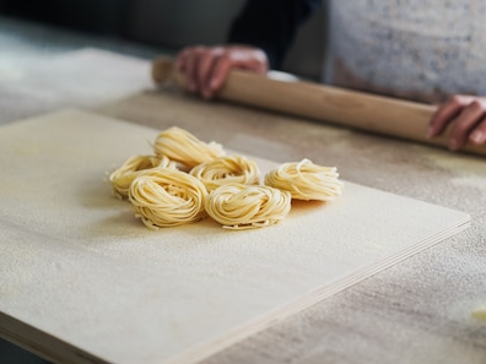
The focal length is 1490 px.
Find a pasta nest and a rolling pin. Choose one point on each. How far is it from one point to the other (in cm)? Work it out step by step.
Pasta nest: at (247, 206), depth ≈ 157.7 cm
Rolling pin: at (358, 112), depth ≈ 193.1 cm
Offset in the image plane ≈ 15.8 cm
Depth offset = 193.1 - 157.7 = 35.4 cm
Straight-line distance = √(offset in the image plane² + depth offset²) = √(15.8² + 35.4²) = 38.8 cm
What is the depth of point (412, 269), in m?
1.523
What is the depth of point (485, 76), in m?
2.085
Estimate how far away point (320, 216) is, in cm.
162.0
